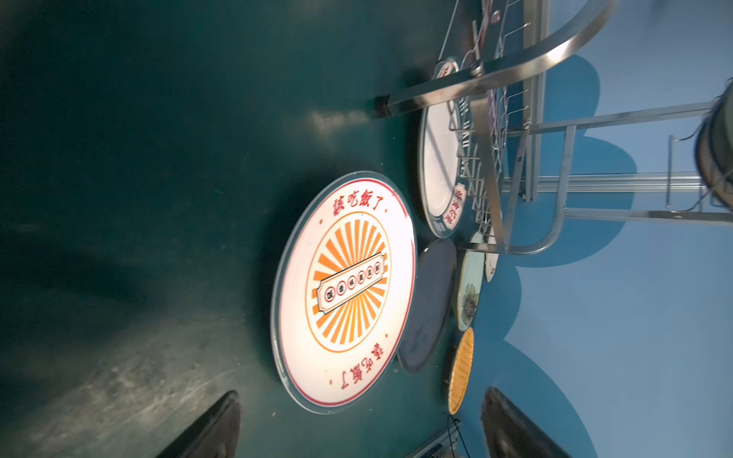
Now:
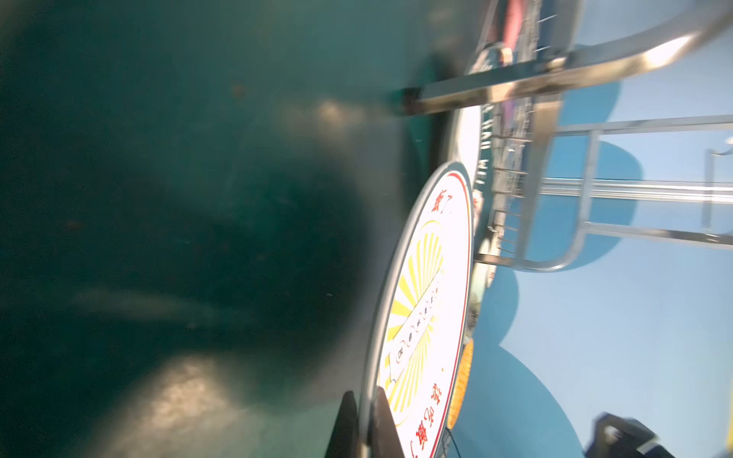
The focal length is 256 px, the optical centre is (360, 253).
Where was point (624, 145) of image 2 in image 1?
[613, 140]
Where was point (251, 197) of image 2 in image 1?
[259, 170]
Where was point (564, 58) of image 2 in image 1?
[481, 66]
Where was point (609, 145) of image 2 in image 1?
[599, 141]
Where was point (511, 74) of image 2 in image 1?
[451, 80]
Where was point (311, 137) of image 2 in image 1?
[300, 133]
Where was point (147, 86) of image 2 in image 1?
[200, 101]
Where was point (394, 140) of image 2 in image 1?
[370, 137]
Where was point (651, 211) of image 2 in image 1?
[648, 202]
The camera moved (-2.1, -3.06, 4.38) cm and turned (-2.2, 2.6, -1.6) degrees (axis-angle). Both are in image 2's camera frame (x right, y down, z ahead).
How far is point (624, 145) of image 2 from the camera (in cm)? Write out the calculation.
In image 1: (613, 140)
Lens distortion: small
With the camera's turn undone = (613, 140) rotated by (2.2, -2.6, 1.6) degrees = (598, 140)
Disparity in x = 598 - 624 = -26 px
Pixels from centre = 598 - 360 = 238 px
Depth = (focal length * move right - pixels from centre * move ahead) / disparity = (256 * (-2.1) - 238 * 4.38) / (-26) = (-537.6 - 1042.44) / (-26) = -1580.04 / (-26) = 60.8 cm
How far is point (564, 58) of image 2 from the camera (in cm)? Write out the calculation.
In image 1: (481, 66)
Lens distortion: small, but non-square pixels can throw off triangulation
Estimated depth ~ 12.5 cm
